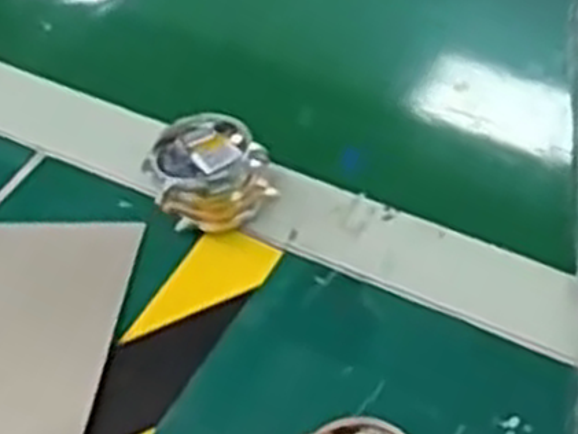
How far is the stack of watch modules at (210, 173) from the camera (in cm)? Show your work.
Edge pixels: (146, 173), (270, 173)
Actual size ≈ 5.7 cm
Size in pixels = 270 - 146 = 124 px
Focal length ≈ 1080 px
Distance from the camera = focal length × actual size / size in pixels = 1080 × 5.7 / 124 = 49.6 cm
